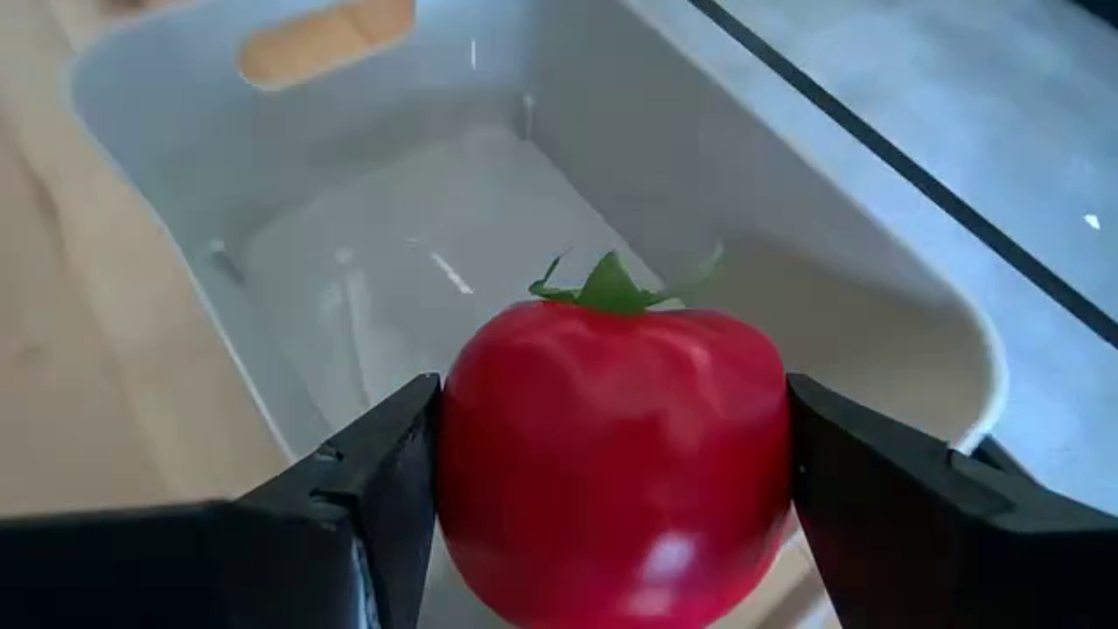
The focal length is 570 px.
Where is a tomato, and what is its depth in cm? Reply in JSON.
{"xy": [615, 477], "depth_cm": 7.8}
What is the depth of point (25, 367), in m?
0.17
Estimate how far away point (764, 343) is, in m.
0.10
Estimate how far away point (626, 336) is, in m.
0.09
